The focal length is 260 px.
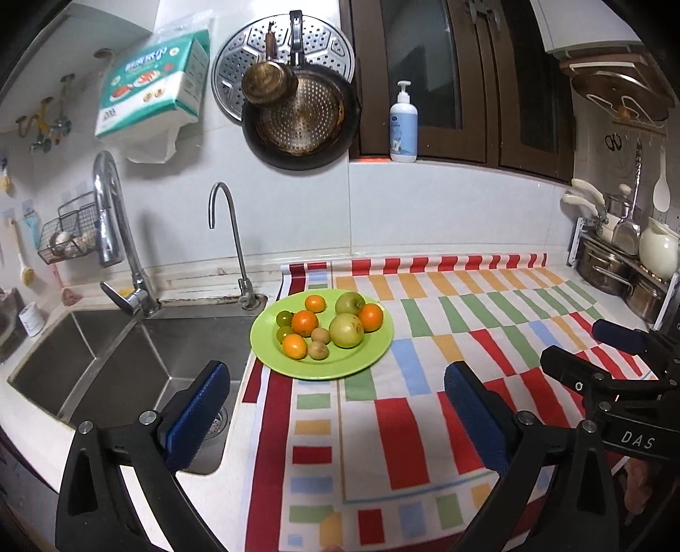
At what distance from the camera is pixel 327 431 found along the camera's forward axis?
25.9 centimetres

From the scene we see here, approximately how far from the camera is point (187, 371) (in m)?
0.365

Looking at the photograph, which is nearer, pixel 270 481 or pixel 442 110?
pixel 270 481

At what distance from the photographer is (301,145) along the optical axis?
43.2 centimetres

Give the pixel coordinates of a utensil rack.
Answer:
[643,271]

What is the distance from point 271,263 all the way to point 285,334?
246mm

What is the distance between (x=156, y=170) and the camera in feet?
1.495

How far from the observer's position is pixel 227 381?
10.3cm

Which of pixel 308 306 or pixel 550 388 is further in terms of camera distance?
pixel 308 306

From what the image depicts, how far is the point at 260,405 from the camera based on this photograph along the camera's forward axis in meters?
0.291

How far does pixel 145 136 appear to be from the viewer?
353mm

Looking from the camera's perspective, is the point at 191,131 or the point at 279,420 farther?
the point at 191,131

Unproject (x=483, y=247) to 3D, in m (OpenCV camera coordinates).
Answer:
(0.377, -0.105, 0.590)

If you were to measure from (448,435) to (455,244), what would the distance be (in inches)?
18.65

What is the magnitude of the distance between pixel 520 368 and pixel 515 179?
0.476 m

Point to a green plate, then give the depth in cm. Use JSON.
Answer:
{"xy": [366, 361], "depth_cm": 33.0}

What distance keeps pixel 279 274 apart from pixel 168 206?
0.323 m

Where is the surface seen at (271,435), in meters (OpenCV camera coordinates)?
(-0.073, 0.166, 0.253)

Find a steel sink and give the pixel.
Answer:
(106, 361)

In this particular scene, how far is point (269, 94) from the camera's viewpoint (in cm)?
33.9
